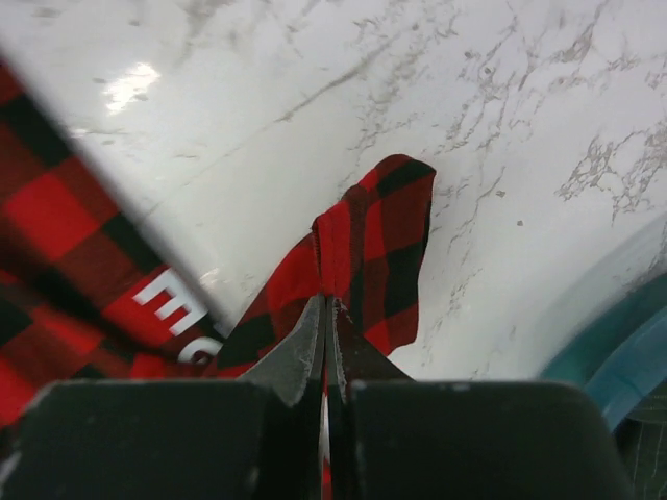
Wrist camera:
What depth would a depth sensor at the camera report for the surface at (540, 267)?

29.8cm.

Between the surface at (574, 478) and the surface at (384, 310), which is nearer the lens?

The surface at (574, 478).

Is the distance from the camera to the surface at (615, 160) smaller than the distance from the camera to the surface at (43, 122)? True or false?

False.

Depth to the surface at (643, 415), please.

26.2cm.

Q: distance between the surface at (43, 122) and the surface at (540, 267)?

33.0cm.

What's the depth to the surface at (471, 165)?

27.2cm.

